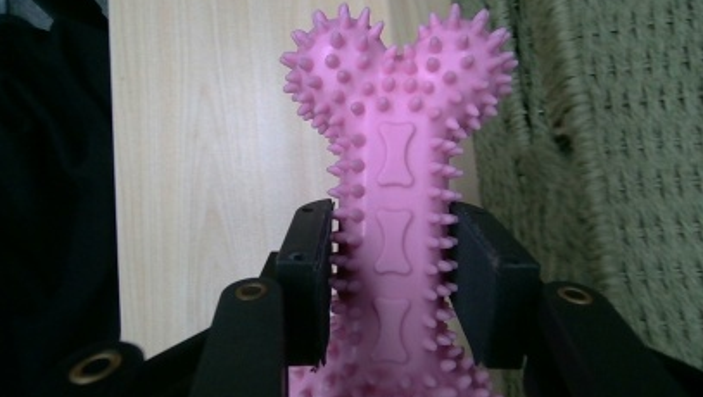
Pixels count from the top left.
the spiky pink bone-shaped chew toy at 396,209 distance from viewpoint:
7.6 centimetres
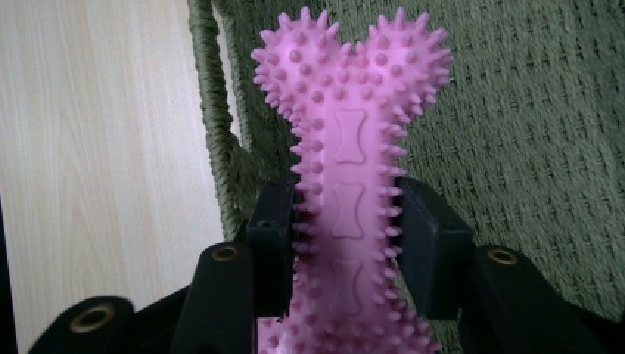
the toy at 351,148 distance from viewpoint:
7.5 centimetres
